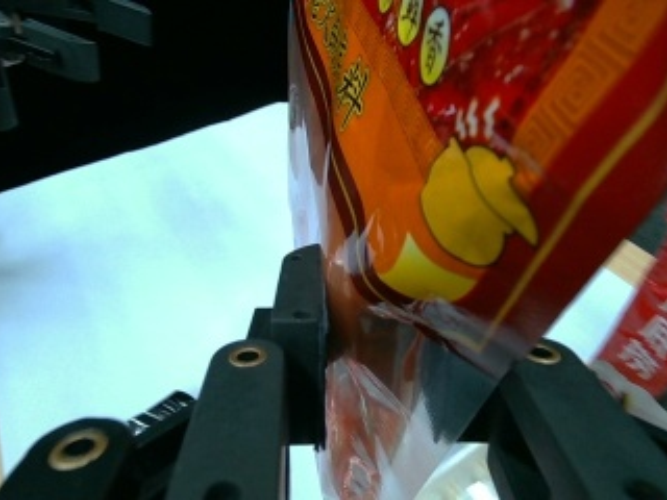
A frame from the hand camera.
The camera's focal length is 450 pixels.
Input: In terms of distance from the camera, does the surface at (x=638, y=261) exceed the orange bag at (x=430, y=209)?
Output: yep
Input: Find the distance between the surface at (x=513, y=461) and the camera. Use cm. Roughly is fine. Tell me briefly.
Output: Depth: 7 cm.
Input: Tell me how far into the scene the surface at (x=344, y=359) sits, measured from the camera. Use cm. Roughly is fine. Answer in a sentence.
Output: It's roughly 9 cm from the lens.
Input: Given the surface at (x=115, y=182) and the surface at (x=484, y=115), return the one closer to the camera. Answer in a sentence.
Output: The surface at (x=484, y=115) is in front.
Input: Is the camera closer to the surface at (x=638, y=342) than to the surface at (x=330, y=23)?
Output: nope
